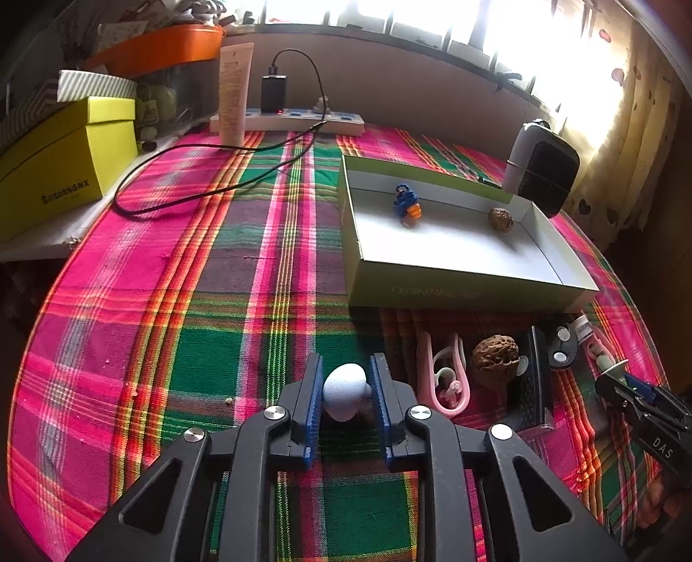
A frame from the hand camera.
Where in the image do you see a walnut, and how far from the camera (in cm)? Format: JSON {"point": [500, 219], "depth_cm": 23.6}
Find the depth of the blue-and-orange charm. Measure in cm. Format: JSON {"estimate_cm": 21.6}
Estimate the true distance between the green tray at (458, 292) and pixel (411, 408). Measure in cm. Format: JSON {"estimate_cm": 9.3}
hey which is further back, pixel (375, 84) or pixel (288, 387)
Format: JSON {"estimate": "pixel (375, 84)"}
